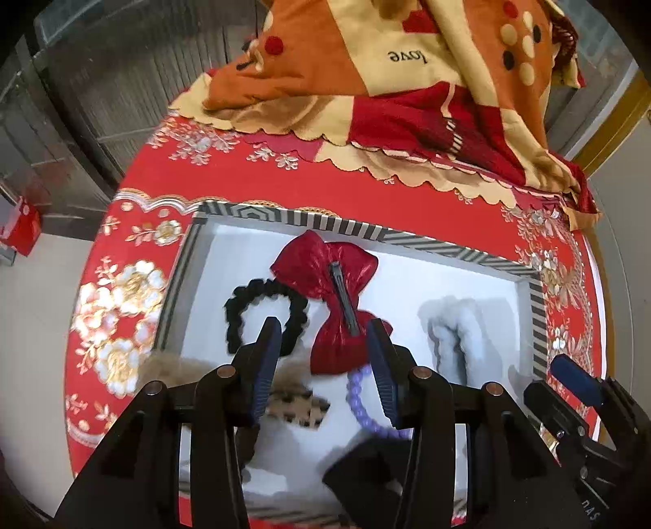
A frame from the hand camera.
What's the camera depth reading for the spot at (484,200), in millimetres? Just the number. 259
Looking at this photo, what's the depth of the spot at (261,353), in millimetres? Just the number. 91
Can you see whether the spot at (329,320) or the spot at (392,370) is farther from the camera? spot at (329,320)
